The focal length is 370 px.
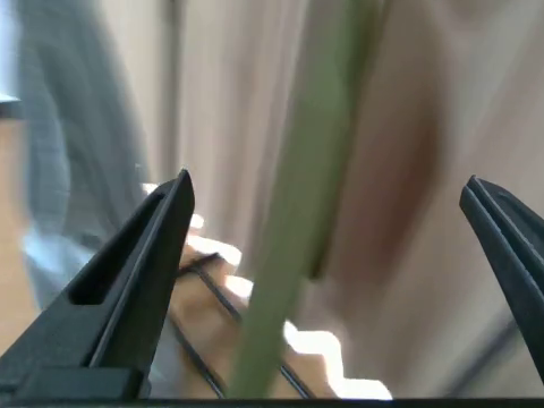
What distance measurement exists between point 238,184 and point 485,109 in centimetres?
56.6

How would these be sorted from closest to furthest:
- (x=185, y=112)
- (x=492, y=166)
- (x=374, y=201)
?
(x=492, y=166) < (x=374, y=201) < (x=185, y=112)

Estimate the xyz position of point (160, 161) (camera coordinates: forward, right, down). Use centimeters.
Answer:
(119.5, -34.8, -13.4)

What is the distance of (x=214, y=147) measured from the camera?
1004 mm

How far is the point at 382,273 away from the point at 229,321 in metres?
0.48

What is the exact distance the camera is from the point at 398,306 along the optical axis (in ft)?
2.39

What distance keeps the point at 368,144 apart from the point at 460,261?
0.26 metres

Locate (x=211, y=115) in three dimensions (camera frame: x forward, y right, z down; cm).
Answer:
(96.0, -15.2, -22.8)

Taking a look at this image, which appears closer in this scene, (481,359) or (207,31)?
(481,359)

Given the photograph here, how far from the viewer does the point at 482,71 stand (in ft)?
1.51

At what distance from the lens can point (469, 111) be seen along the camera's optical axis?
0.49m

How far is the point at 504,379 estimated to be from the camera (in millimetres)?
591

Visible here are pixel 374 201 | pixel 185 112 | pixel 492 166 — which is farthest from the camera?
pixel 185 112

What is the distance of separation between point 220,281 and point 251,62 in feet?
2.18

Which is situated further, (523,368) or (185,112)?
(185,112)

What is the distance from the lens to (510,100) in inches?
17.72

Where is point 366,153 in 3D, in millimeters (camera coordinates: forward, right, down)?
(671, 178, -93)

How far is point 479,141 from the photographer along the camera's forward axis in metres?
0.50

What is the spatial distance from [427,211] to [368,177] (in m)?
0.13

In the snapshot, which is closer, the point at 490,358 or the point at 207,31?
the point at 490,358

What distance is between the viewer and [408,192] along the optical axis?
24.83 inches

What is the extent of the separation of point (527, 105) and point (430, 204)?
206 mm

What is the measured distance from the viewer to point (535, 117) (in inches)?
17.15
